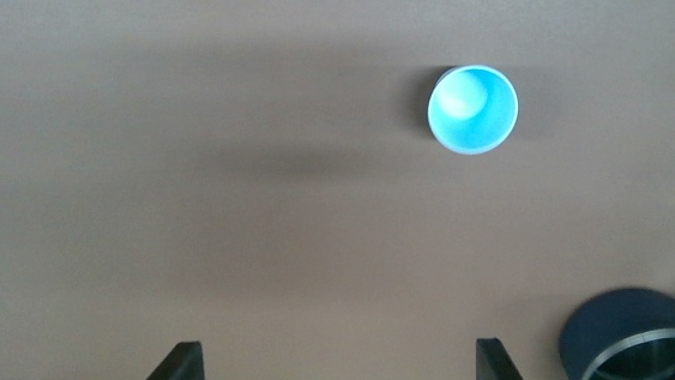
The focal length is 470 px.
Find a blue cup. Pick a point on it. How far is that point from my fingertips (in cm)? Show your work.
Where the fingertips would meet: pixel (341, 345), depth ≈ 16.4 cm
Blue cup: pixel (474, 102), depth ≈ 47.1 cm
Ahead = object depth - fingertip depth = 47.1 - 16.4 = 30.7 cm
Right of the fingertips ≈ 11.4 cm
Down from the fingertips ≈ -13.5 cm
Total distance = √(ahead² + right² + down²) = √(30.7² + 11.4² + (-13.5)²) = 35.4 cm
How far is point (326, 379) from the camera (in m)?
0.62
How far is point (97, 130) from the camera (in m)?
0.51
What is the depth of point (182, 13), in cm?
46.2
